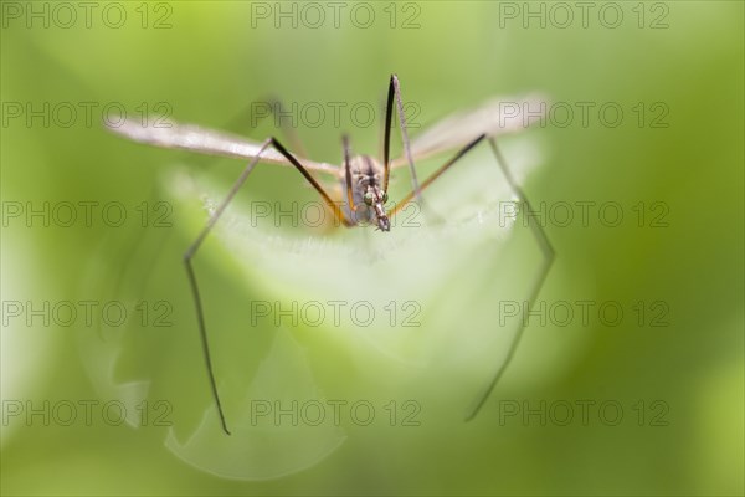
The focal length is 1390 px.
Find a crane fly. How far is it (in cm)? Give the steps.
Location: (352, 179)
Endpoints: (113, 131), (508, 172)
Size in the image = sqrt((508 - 113)**2 + (172 - 131)**2) = 397 px
Physical size ~ 3.3 cm
Distance from the camera = focal length * physical size / size in the image = 1390 * 3.3 / 397 = 11.6 cm
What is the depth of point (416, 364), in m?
0.112
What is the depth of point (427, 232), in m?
0.119
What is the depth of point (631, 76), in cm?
12.3
